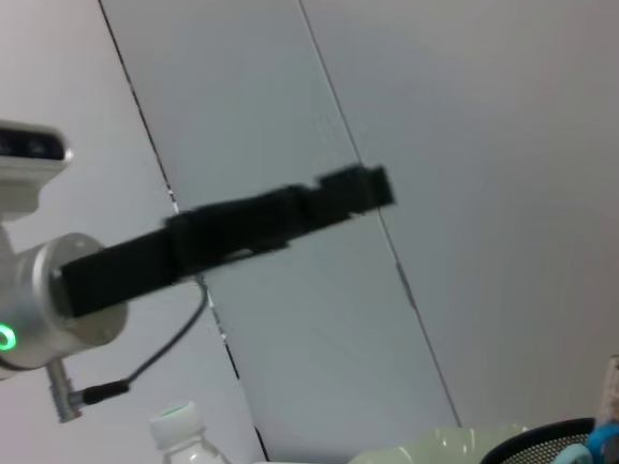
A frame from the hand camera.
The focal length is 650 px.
the surface at (267, 68) vs the surface at (225, 308) farther:
The surface at (225, 308)
the surface at (170, 16) depth:
83.3 cm
deeper object, the surface at (52, 410) vs the surface at (548, 333):
The surface at (52, 410)
